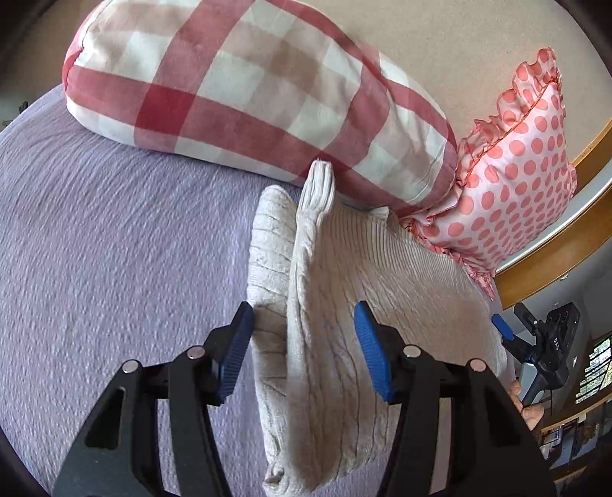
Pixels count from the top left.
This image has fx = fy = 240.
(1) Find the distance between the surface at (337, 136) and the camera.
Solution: Roughly 0.157 meters from the viewpoint.
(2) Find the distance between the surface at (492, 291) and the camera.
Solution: Roughly 0.515 meters from the viewpoint.
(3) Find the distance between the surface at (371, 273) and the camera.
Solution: Roughly 0.200 meters from the viewpoint.
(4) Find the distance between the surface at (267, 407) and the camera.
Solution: Roughly 0.103 meters from the viewpoint.
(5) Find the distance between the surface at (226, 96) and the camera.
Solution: Roughly 0.115 meters from the viewpoint.
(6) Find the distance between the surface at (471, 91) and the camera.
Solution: Roughly 0.230 meters from the viewpoint.
